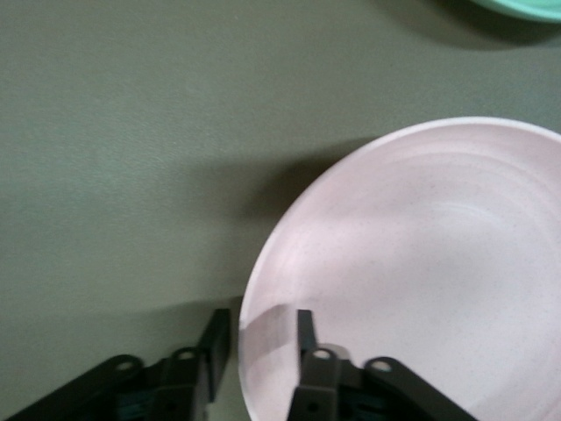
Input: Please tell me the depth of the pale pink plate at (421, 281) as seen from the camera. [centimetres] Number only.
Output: 16.6
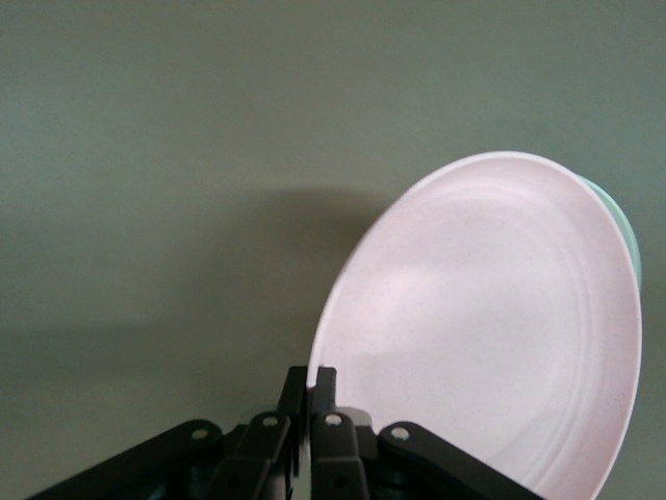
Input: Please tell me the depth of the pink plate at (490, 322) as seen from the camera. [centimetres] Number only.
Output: 19.0
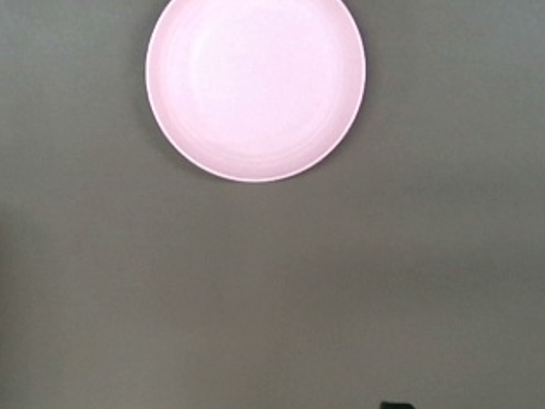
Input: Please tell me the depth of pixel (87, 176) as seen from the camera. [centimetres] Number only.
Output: 64.2
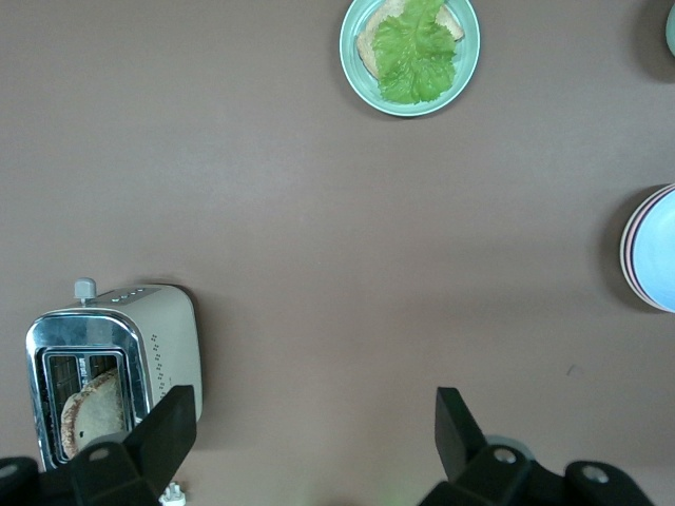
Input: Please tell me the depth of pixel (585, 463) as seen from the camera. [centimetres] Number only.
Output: 10.0
